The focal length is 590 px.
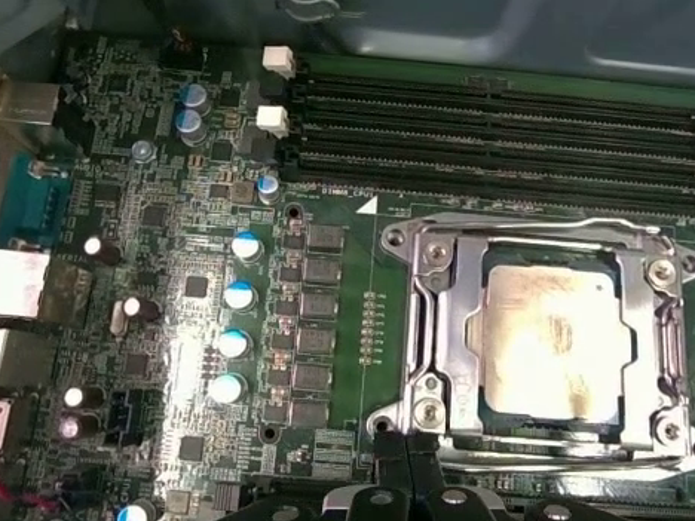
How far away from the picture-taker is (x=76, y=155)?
18.4cm

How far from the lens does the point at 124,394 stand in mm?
164

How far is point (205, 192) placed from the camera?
0.18m

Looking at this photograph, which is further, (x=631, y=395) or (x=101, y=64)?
(x=101, y=64)

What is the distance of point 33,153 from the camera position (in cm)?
18.2

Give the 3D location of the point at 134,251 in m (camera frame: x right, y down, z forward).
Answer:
(-0.065, -0.003, 0.181)

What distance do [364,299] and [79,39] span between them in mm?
129

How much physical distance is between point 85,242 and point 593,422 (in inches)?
6.26

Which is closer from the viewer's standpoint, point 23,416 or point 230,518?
point 230,518

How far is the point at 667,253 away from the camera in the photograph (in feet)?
0.59

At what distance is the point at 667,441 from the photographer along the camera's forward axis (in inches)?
6.49

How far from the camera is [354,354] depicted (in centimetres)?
17.6

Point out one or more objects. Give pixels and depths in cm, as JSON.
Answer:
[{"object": "cpu cover", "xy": [548, 423], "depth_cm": 17.0}]

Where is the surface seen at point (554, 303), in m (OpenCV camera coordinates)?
(0.061, 0.013, 0.172)

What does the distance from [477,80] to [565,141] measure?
0.04 m

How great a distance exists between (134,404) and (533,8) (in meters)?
0.16

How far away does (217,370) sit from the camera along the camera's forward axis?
0.571ft
